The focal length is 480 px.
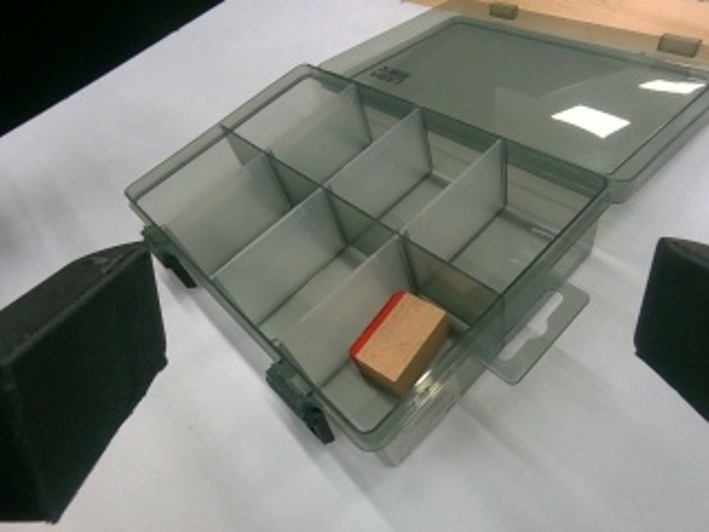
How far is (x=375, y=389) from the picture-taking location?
0.633ft

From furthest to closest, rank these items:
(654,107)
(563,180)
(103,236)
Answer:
1. (103,236)
2. (654,107)
3. (563,180)

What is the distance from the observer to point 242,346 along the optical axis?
0.225 m

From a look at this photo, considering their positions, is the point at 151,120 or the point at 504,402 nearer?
the point at 504,402

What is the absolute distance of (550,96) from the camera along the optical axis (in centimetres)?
27.5

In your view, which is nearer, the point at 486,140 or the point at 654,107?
the point at 486,140

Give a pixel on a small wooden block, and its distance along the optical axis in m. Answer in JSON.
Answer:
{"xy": [399, 342], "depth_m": 0.186}

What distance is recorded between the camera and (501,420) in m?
0.175

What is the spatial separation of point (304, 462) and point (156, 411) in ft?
0.253

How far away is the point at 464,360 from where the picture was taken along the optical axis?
154 millimetres

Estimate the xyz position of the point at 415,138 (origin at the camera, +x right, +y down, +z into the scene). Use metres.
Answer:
(0.031, -0.063, 0.240)

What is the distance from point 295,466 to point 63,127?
1.241ft

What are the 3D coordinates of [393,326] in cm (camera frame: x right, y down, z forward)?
(1.5, 2.4, 19.0)

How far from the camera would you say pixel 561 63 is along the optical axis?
0.290 meters

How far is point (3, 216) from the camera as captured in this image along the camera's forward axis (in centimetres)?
35.3

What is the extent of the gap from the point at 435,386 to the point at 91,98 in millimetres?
429

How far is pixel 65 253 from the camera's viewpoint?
1.003 ft

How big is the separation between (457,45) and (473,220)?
17.4cm
